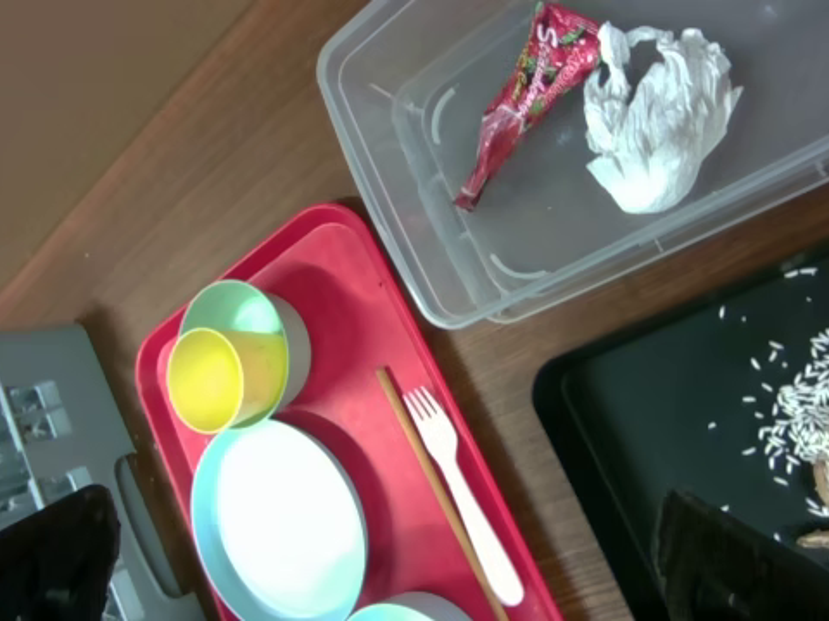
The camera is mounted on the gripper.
Taking the red tray seen at column 318, row 266 as the starting point, is the white napkin seen at column 653, row 137 up or down in the frame?

Up

Can you tell me which way the gripper should slide sideways to avoid the red wrapper?

Left

Say whether the white napkin seen at column 653, row 137 appears up or down from the large round white plate seen at column 277, row 514 in the image.

Up

Toward the red tray seen at column 318, row 266 in the image: is the red wrapper moved up or down?

Down

Thinking about the white napkin seen at column 653, row 137, would the large round white plate seen at column 277, row 514 need to go farther away from the camera or closer to the camera to end up in the same spot?

Closer

